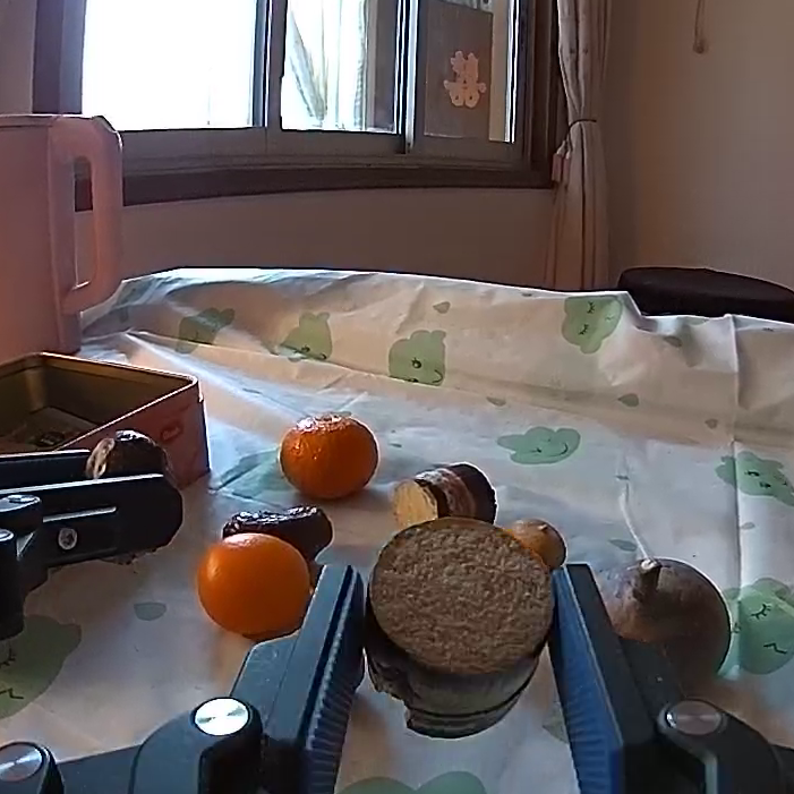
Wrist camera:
the small orange at <325, 459> width:
1.8 inches.
the cut stub at <457, 596> observed depth:
4.3 inches.
the small orange at <325, 459> z distance from camera:
12.3 inches.
